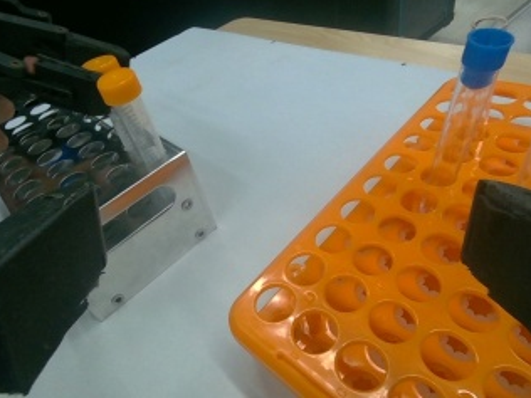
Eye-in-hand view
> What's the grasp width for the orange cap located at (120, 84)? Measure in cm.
Something like 2.0 centimeters.
